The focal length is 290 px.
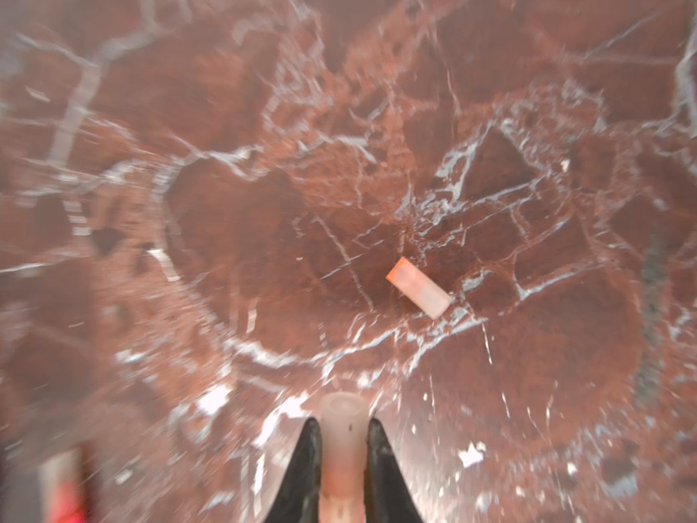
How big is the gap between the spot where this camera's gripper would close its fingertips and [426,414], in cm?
9.8

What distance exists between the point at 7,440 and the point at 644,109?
1.501 ft

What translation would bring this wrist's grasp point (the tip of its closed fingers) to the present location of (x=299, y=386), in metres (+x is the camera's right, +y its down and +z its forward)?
(-0.027, 0.021, 0.087)

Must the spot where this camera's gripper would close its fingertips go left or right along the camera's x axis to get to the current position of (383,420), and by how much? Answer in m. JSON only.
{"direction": "right", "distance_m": 0.025}

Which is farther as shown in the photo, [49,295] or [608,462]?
[49,295]

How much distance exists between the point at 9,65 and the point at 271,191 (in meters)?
0.25

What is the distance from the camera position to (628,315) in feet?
0.55

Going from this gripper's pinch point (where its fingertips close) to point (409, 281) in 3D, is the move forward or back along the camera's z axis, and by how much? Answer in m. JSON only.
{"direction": "forward", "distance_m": 0.075}

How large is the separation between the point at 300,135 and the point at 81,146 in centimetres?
16.8

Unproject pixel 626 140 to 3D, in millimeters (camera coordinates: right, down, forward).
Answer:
(160, -65, 176)

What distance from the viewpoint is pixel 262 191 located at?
0.20 meters

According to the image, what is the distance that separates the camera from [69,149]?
0.700ft

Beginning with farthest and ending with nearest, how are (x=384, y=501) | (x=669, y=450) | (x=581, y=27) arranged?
(x=581, y=27) → (x=669, y=450) → (x=384, y=501)

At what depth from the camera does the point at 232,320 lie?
18.9 centimetres

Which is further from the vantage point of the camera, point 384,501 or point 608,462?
point 608,462

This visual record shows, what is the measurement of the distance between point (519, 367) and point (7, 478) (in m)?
0.34

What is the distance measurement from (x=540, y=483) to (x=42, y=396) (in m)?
0.32

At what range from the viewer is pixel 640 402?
16.3cm

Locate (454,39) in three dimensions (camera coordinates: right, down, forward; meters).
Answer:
(0.067, -0.133, 0.192)

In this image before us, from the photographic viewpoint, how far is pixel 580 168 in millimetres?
177

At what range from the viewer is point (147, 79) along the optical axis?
0.21 m

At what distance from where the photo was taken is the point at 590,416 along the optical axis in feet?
0.54

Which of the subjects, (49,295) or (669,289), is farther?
(49,295)

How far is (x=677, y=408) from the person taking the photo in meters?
0.16

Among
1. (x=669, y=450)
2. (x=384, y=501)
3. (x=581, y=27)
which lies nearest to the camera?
(x=384, y=501)

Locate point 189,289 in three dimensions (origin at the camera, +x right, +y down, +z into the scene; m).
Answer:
(-0.107, 0.017, 0.194)

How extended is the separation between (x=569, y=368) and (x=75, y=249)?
1.076 feet
